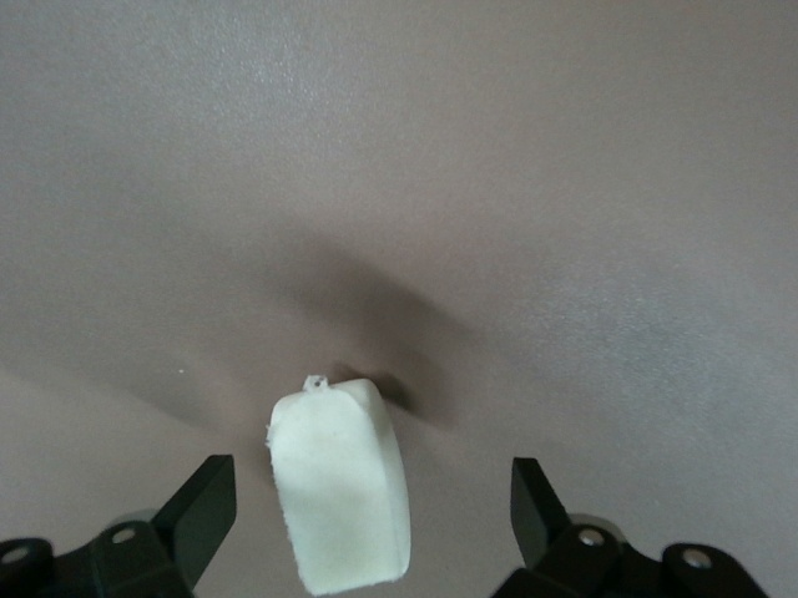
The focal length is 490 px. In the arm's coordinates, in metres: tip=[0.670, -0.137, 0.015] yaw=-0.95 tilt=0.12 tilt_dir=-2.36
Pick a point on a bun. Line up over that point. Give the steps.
Bun: at (343, 484)
Where the gripper would land: (372, 486)
Gap right in the image ≈ -0.007 m
Gap up in the image ≈ 0.013 m
Image right, in the arm's axes = (cos(yaw), sin(yaw)) = (cos(-0.95), sin(-0.95)) = (0.582, -0.813)
Image up, in the arm's axes = (-sin(yaw), cos(yaw)) = (0.813, 0.582)
Move = gap right × image right + gap up × image up = -0.007 × (0.582, -0.813) + 0.013 × (0.813, 0.582) = (0.006, 0.013) m
New position = tip + move = (0.670, -0.137) + (0.006, 0.013) = (0.676, -0.124) m
Distance to move = √(0.006² + 0.013²) = 0.014 m
Lined up before the move (within 0.02 m)? 0.014 < 0.02, so yes
